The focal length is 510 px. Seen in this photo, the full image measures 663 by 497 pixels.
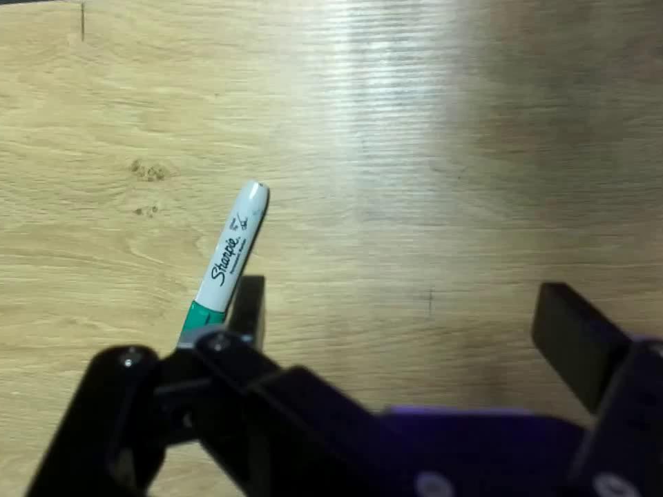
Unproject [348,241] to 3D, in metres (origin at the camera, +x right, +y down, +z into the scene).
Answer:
(0.010, -0.005, 0.321)

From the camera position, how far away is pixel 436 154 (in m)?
0.313

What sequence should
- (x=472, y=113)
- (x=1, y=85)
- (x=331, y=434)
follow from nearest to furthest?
1. (x=331, y=434)
2. (x=472, y=113)
3. (x=1, y=85)

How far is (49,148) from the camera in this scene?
339 mm

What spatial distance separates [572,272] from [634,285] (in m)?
0.034

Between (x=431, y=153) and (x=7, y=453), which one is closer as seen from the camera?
(x=431, y=153)

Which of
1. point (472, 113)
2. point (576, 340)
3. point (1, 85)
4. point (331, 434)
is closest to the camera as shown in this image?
point (331, 434)

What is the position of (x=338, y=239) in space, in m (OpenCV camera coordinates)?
(0.004, -0.005, 0.322)

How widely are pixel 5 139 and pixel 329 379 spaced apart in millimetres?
280

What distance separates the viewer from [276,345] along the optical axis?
32.9cm

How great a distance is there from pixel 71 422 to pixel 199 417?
0.108ft

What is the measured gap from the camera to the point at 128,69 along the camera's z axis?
1.086 ft

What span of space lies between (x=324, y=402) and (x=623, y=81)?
0.970 feet

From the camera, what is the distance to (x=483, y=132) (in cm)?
31.0

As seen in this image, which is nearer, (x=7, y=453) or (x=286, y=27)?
(x=286, y=27)

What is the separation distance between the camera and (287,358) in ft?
1.079

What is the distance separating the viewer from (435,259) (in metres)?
0.317

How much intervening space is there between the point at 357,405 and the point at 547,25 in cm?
29.1

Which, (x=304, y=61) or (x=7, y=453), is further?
(x=7, y=453)

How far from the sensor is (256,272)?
0.328 meters

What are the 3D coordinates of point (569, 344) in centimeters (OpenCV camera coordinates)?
(6.6, 2.7, 14.5)

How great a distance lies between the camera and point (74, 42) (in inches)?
13.16
